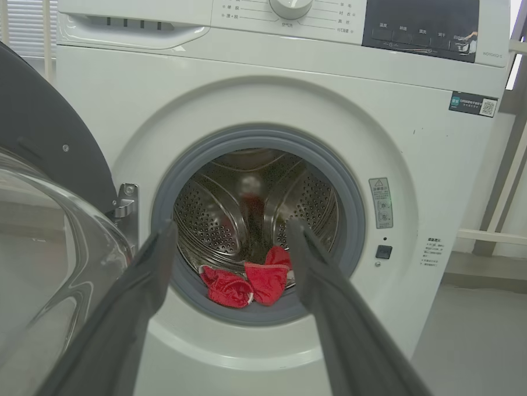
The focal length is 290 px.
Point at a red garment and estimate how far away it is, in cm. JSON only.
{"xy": [229, 288], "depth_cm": 51.2}
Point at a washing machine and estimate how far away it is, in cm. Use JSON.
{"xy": [280, 97], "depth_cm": 38.0}
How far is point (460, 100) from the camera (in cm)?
36.5
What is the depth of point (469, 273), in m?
1.293
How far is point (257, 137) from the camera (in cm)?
39.6
